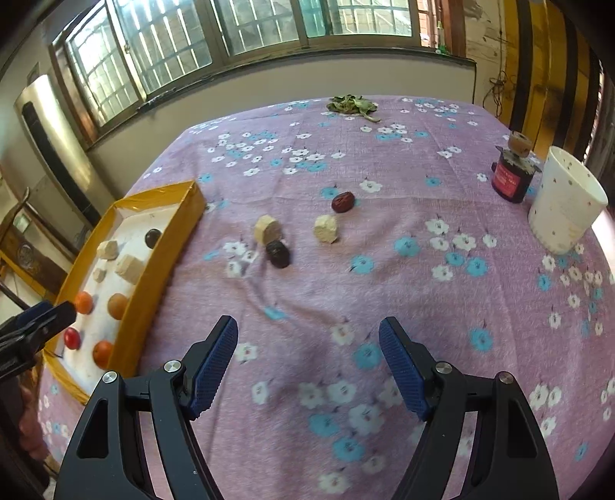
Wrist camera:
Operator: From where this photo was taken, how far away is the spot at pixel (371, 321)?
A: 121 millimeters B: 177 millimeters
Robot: B
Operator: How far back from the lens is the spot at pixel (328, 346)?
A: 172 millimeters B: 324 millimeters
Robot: A
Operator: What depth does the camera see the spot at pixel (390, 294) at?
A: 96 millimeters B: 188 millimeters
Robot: B
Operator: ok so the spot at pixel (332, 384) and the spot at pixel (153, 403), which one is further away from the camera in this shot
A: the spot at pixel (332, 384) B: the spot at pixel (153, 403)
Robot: A
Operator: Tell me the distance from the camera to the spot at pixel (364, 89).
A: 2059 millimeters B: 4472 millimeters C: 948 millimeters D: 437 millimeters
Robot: C
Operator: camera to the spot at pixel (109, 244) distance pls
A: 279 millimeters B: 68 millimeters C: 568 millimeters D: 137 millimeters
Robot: A
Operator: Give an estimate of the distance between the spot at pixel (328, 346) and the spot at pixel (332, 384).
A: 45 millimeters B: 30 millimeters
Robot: B
